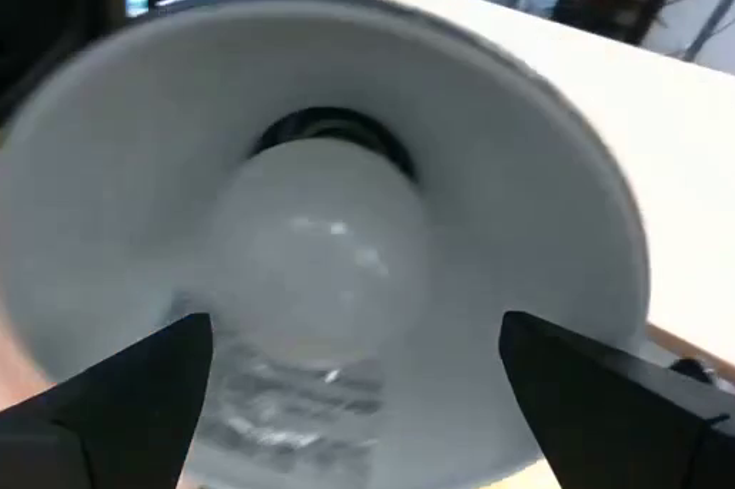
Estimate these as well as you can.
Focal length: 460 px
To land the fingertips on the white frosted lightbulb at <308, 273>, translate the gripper 1.2 cm left, 0.4 cm up and 2.7 cm forward.
